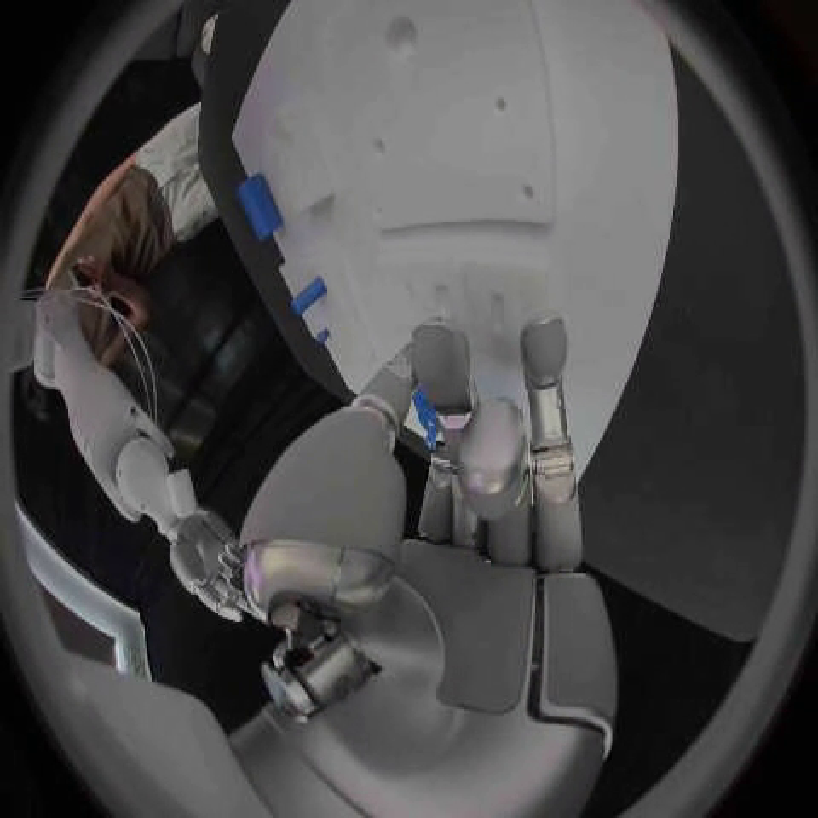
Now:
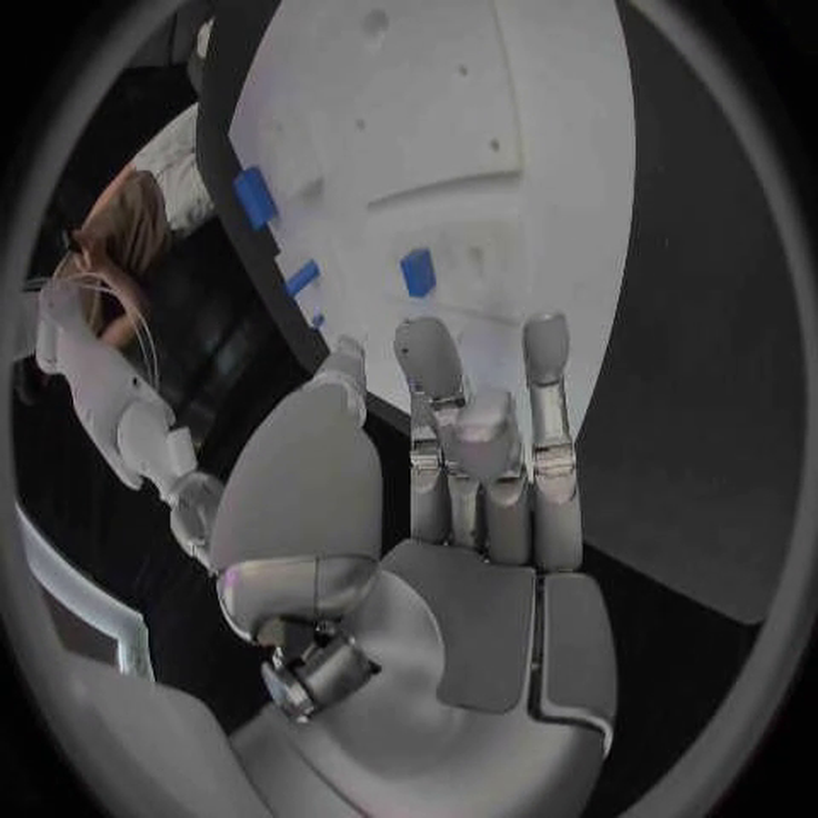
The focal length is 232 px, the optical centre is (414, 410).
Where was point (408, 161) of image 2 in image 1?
[430, 193]
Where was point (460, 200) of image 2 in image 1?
[484, 240]
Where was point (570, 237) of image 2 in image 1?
[594, 293]
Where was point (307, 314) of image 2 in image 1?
[312, 327]
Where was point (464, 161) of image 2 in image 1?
[493, 203]
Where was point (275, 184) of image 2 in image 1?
[281, 196]
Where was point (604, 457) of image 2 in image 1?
[607, 490]
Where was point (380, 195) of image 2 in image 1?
[398, 224]
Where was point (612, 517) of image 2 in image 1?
[612, 542]
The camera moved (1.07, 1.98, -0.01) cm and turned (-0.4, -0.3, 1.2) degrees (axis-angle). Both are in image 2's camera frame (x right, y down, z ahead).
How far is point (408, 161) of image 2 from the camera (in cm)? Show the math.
In image 1: (430, 193)
Lens distortion: too large to triangulate
Depth ≈ 10.1 cm
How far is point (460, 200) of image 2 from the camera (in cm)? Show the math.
In image 1: (484, 240)
Lens distortion: too large to triangulate
Depth ≈ 10.8 cm
